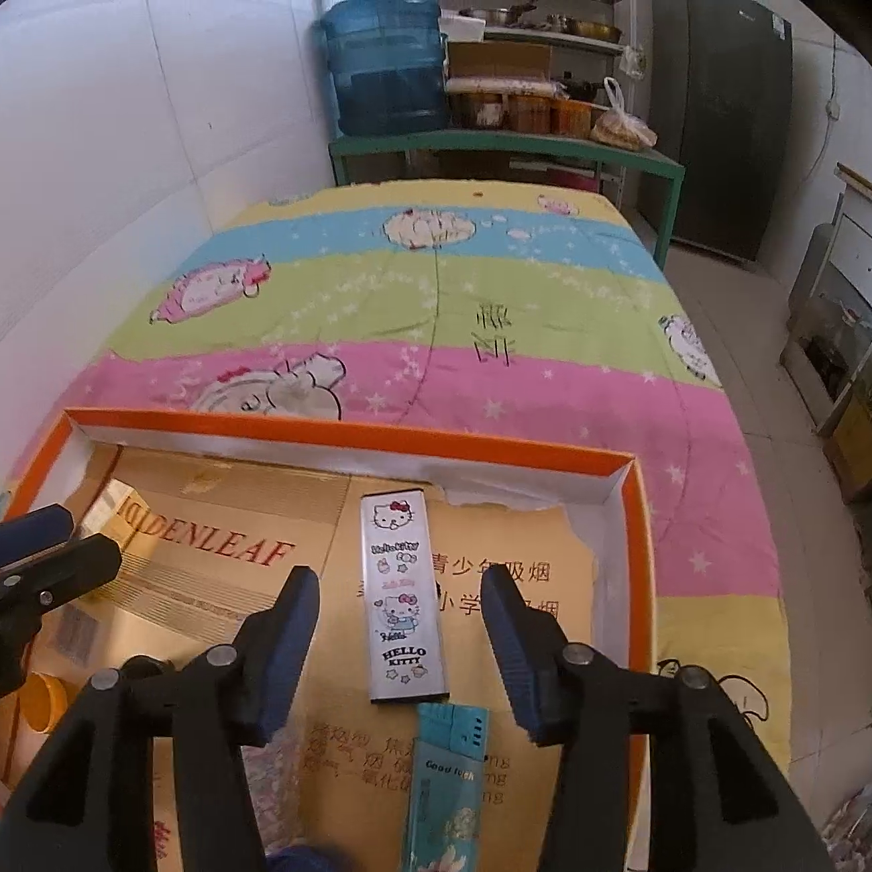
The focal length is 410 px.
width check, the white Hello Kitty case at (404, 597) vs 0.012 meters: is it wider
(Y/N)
Y

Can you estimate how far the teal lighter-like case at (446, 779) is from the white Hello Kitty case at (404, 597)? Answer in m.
0.062 meters

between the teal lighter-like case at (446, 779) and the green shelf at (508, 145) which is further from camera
the green shelf

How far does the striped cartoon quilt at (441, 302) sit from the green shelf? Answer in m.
0.743 meters

